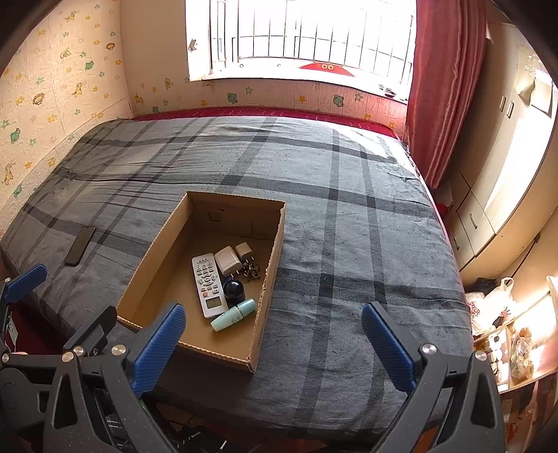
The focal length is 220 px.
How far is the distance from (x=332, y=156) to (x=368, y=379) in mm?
710

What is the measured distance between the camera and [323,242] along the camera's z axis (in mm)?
482

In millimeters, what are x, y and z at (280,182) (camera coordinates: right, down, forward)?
(17, -179, 626)

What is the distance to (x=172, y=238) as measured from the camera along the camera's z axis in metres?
0.379

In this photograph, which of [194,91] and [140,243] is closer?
[140,243]

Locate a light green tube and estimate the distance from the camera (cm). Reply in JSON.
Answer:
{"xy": [234, 314], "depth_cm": 34.5}

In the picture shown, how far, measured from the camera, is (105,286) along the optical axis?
38.2 cm

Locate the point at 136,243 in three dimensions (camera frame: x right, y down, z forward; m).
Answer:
(-0.360, 0.005, 0.473)

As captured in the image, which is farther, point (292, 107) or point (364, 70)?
point (364, 70)

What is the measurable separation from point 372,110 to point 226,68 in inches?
51.02

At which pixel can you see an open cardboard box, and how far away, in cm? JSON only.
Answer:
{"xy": [153, 251], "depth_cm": 33.3}

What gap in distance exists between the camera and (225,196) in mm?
417

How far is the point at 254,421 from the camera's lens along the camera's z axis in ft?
0.822

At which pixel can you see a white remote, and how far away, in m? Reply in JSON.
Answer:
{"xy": [208, 285], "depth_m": 0.384}

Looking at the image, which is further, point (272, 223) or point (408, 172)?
point (408, 172)

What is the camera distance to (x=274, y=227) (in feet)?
1.494

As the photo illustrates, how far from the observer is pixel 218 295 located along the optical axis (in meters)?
0.376

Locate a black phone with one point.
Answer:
[80, 246]

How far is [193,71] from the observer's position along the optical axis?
108.3 centimetres

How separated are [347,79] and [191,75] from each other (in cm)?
113.2

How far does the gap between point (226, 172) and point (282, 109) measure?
828 mm
